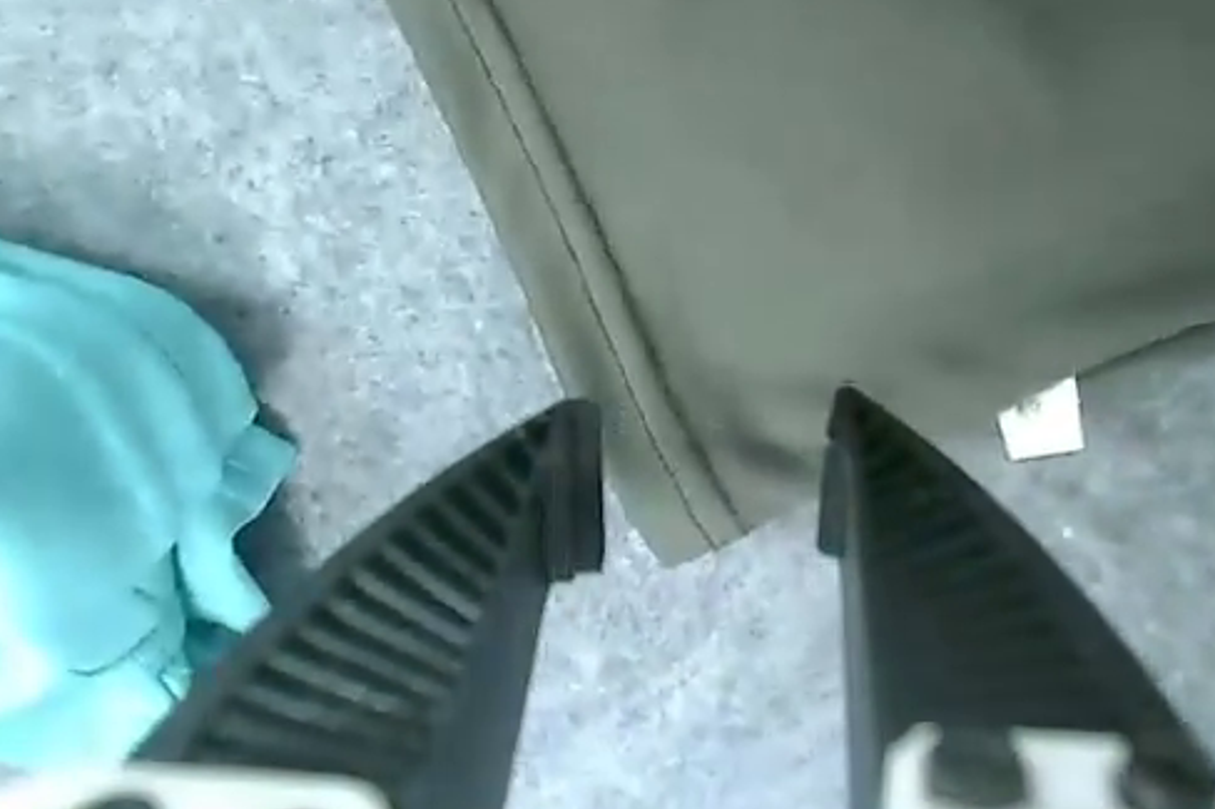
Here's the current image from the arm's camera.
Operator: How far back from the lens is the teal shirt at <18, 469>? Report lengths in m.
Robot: ~0.195 meters
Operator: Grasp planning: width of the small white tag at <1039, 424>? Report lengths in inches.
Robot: ~0.6 inches
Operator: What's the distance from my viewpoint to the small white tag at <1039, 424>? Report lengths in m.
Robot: ~0.235 meters
